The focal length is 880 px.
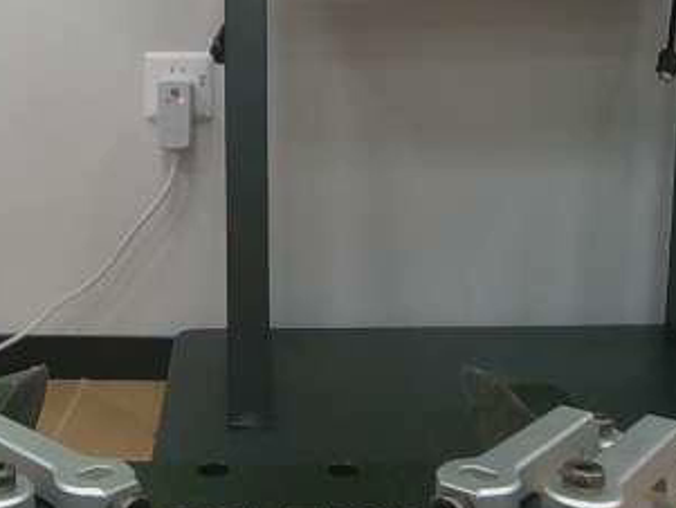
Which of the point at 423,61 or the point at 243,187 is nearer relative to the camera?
the point at 243,187

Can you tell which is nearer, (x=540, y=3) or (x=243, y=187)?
(x=243, y=187)

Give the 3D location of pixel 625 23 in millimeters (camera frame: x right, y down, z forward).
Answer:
(352, -286, 1125)

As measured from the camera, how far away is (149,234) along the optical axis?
1140 millimetres

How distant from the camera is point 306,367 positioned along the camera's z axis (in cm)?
99.8

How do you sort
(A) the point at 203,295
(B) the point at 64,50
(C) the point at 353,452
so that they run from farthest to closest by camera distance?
(A) the point at 203,295 > (B) the point at 64,50 > (C) the point at 353,452

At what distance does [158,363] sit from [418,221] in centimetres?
39.1

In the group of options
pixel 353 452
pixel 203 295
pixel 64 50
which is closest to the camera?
pixel 353 452

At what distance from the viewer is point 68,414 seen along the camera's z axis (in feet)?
3.473

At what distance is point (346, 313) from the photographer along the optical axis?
1.179 metres

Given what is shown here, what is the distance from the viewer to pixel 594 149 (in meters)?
1.158

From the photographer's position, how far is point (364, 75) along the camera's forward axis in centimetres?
111.3

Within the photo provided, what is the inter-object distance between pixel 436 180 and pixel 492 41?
187mm

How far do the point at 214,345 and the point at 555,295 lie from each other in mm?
452

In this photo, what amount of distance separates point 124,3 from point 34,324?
0.436 meters

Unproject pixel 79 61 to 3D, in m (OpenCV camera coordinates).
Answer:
(-0.330, -0.245, 1.081)

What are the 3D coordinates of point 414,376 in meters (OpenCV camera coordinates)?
(0.079, 0.131, 0.989)

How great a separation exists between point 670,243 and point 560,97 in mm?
239

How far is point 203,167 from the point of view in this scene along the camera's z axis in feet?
3.688

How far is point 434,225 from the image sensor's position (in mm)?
1164

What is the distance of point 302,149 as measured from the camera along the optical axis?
3.701ft

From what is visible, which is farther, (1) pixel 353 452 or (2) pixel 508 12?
(2) pixel 508 12

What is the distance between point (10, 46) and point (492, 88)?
0.617 meters
